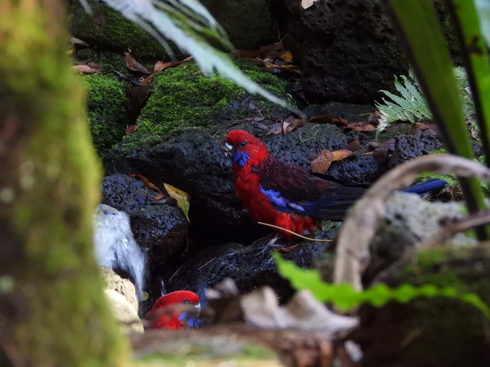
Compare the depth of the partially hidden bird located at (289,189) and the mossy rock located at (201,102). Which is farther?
The mossy rock
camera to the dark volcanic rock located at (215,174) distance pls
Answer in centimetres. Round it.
~101 centimetres
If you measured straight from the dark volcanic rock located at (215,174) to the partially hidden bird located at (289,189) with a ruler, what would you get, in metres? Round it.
~0.13 metres
